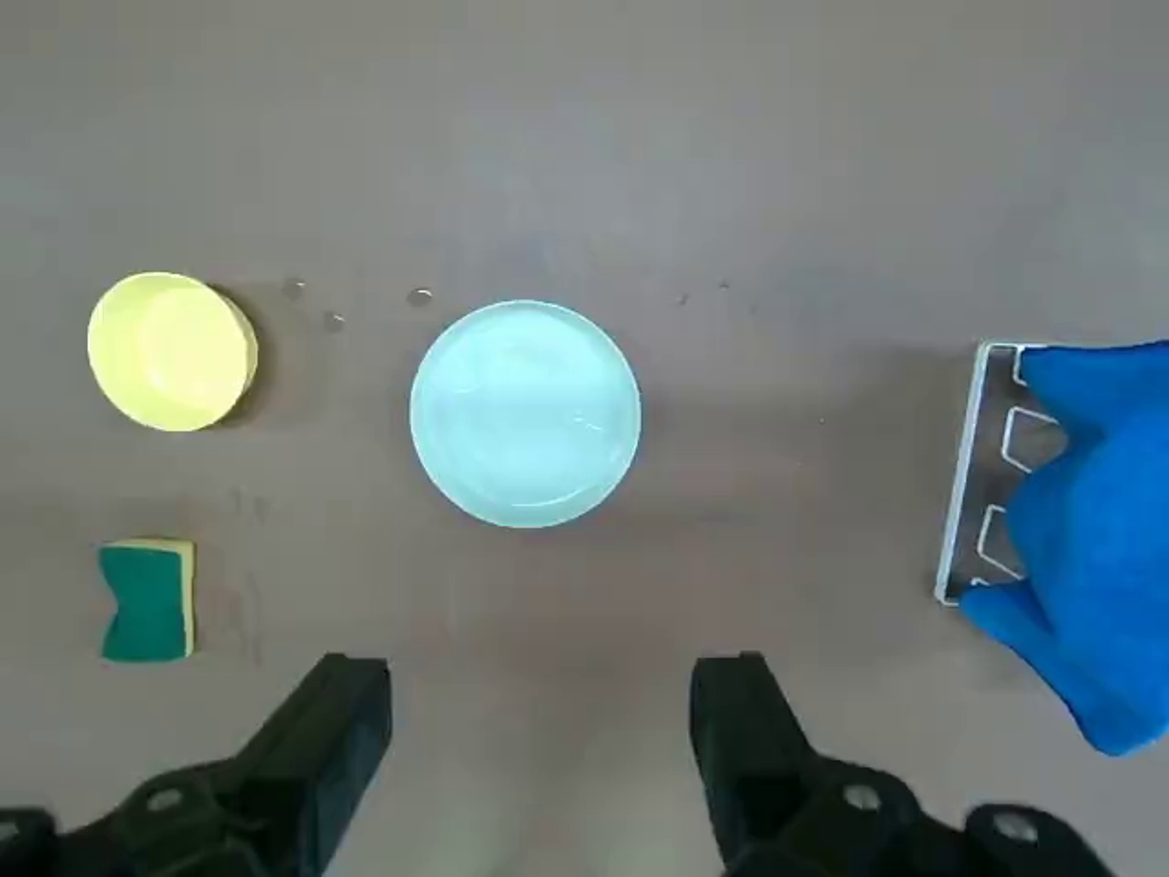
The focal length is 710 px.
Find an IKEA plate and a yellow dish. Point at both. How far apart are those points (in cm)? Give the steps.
IKEA plate: at (523, 413), depth ≈ 58.0 cm
Yellow dish: at (172, 353), depth ≈ 56.3 cm
Offset across the image ≈ 28.5 cm
Depth offset = 58.0 - 56.3 = 1.7 cm
Total distance = √(offset across the image² + depth offset²) = √(28.5² + 1.7²) = 28.6 cm
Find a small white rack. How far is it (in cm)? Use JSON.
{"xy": [978, 474], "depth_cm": 59.8}
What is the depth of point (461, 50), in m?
0.523
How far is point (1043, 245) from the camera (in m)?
0.558
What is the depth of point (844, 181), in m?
0.546
